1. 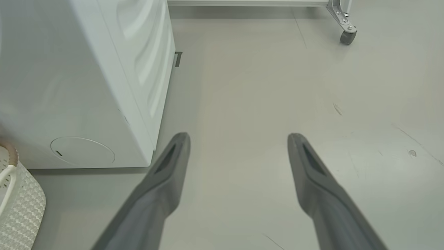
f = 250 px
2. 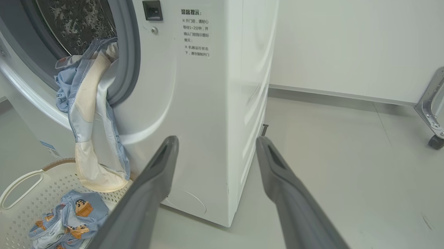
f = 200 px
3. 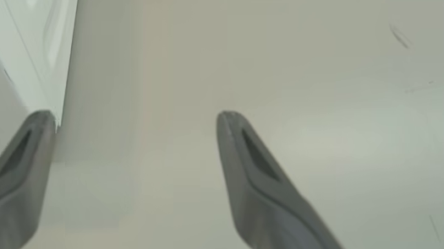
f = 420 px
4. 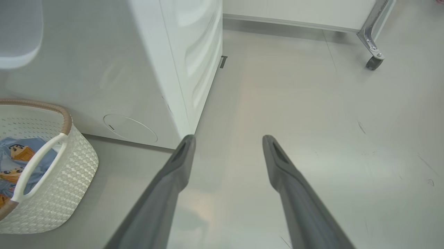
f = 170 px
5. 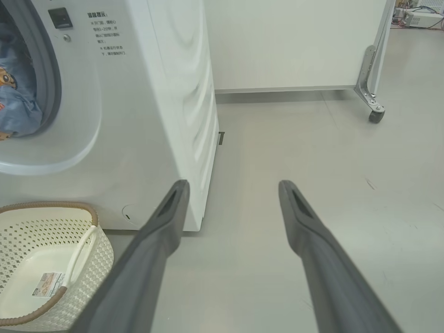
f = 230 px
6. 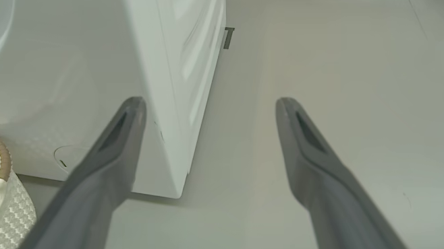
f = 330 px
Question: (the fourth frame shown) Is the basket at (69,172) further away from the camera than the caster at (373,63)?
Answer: Nope.

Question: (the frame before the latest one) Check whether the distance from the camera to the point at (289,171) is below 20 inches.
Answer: Nope.

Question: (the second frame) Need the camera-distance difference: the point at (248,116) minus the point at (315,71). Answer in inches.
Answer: Approximately -17.5 inches.

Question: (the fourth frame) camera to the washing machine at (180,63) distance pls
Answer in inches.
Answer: Approximately 11.0 inches.

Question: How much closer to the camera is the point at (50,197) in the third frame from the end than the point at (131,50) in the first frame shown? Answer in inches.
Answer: 5.6 inches.

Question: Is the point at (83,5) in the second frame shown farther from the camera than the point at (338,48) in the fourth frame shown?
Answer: Nope.

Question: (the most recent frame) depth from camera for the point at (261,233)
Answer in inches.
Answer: Approximately 18.8 inches.

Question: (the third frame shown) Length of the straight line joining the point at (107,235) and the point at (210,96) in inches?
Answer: Approximately 8.7 inches.

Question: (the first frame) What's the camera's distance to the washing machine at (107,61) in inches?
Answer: Approximately 12.9 inches.

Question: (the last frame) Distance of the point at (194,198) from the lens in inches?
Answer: Approximately 20.0 inches.

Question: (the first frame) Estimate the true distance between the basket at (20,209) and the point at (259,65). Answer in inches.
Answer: Approximately 26.5 inches.

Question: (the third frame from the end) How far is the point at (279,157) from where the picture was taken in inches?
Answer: Approximately 3.4 inches.

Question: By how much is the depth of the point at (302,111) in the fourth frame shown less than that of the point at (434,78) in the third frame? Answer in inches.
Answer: 3.7 inches.

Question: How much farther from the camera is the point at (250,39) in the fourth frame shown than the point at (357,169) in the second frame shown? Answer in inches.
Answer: 5.3 inches.

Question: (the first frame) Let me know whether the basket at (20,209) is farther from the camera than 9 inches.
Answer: Yep.

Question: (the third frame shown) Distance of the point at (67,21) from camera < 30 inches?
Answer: Yep.

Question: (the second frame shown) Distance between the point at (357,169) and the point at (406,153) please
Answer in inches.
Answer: Approximately 8.7 inches.

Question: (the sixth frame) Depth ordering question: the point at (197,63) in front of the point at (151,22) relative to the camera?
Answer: Nope.

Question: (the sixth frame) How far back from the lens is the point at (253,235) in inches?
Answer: Approximately 18.7 inches.

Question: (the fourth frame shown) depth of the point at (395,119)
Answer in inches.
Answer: Approximately 19.9 inches.

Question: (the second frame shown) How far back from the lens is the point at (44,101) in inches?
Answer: Approximately 15.9 inches.

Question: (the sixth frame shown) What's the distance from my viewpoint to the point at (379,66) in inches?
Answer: Approximately 27.3 inches.

